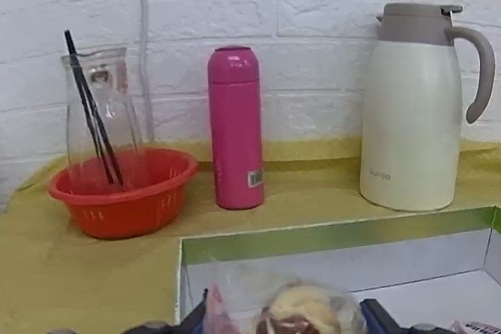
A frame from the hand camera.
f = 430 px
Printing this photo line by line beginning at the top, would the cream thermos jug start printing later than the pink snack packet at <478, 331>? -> No.
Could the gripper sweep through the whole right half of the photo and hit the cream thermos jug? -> Yes.
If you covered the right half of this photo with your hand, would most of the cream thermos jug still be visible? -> No.
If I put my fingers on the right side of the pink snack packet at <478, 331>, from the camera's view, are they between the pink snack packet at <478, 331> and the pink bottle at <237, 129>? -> No.
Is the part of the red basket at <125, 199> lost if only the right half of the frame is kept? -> Yes.
